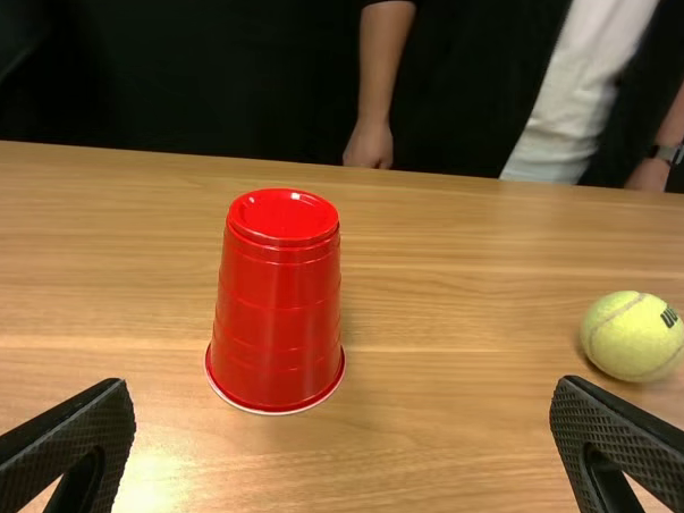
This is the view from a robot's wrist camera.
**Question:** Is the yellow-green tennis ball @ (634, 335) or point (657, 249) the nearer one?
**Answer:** yellow-green tennis ball @ (634, 335)

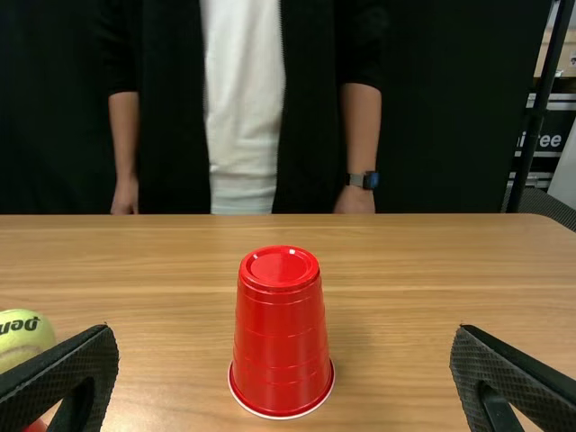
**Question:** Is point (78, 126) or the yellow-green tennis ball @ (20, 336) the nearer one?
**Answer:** yellow-green tennis ball @ (20, 336)

